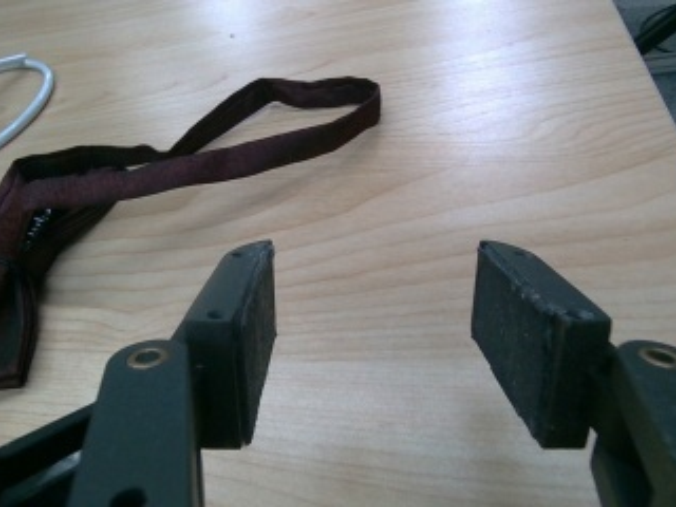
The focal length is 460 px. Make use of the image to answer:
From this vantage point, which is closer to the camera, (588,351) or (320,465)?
(588,351)

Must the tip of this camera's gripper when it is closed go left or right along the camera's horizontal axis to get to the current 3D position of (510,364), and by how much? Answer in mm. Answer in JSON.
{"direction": "right", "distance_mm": 24}

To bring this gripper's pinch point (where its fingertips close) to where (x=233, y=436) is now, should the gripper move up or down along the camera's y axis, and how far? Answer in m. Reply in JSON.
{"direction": "down", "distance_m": 0.024}

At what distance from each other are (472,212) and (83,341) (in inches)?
6.21

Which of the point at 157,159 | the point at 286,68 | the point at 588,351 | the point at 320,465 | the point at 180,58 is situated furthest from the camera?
the point at 180,58

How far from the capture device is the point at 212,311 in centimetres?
7.5

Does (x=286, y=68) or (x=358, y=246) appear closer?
(x=358, y=246)

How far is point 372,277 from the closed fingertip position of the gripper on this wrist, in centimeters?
5.4

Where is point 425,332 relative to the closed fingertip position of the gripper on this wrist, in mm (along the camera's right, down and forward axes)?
(19, 19, 36)

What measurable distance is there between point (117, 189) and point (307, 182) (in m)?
0.077

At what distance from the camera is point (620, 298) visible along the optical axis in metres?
0.141

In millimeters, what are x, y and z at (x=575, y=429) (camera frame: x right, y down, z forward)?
(39, 29, 75)

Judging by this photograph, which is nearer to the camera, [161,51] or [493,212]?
[493,212]

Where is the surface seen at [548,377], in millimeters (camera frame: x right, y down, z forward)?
(34, 20, 73)

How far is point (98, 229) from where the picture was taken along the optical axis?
0.216 meters

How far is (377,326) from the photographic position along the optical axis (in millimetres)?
154

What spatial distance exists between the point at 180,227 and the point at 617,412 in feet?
0.594

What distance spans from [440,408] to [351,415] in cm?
2.6

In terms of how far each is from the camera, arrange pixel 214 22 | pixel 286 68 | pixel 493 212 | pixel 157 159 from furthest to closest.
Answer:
pixel 214 22 > pixel 286 68 > pixel 157 159 > pixel 493 212

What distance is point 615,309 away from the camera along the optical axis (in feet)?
0.457

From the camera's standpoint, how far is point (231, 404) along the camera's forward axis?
2.92 inches

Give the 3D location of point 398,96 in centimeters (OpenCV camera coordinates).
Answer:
(3.0, -7.8, 22.8)

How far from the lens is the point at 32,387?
0.170 meters

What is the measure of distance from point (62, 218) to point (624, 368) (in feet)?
0.721

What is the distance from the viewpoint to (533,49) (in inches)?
8.92

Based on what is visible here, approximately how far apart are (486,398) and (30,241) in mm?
183

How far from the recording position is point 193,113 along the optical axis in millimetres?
260
